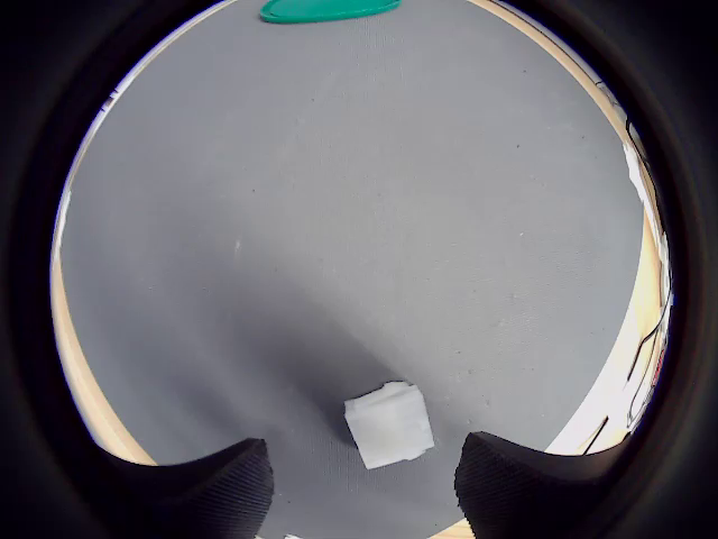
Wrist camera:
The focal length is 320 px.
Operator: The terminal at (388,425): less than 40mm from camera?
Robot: Nope.
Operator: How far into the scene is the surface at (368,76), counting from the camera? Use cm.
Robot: 9.4cm.
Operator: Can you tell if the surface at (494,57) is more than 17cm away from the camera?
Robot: Nope.
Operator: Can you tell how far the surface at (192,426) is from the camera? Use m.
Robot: 0.094m.
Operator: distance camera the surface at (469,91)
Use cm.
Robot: 9.6cm.
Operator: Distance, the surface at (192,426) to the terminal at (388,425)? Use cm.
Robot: 8.0cm.
